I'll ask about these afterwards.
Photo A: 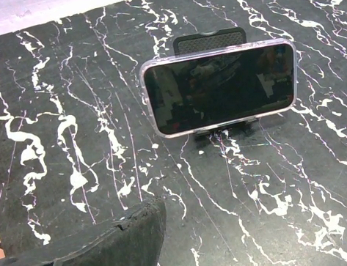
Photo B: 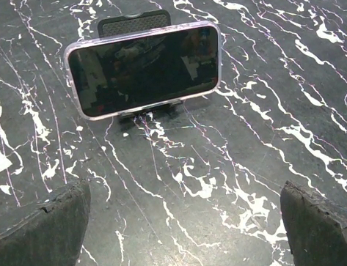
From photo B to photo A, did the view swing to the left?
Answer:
yes
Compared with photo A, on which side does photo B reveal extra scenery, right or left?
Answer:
right
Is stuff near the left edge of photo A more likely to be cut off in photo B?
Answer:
yes
